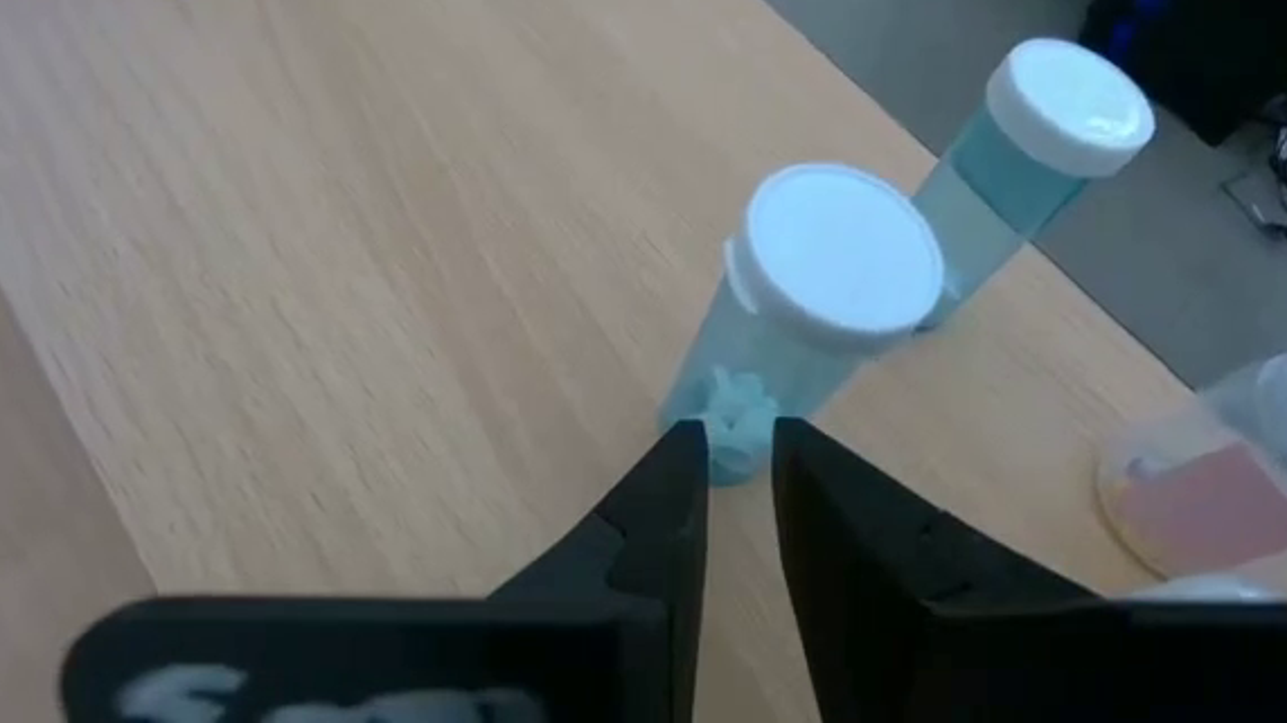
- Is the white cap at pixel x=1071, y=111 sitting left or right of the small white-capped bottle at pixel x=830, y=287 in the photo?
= right
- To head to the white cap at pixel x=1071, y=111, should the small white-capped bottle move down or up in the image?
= up
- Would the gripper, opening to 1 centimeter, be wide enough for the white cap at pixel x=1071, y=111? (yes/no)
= No.
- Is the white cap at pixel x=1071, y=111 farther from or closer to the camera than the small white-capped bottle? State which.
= farther
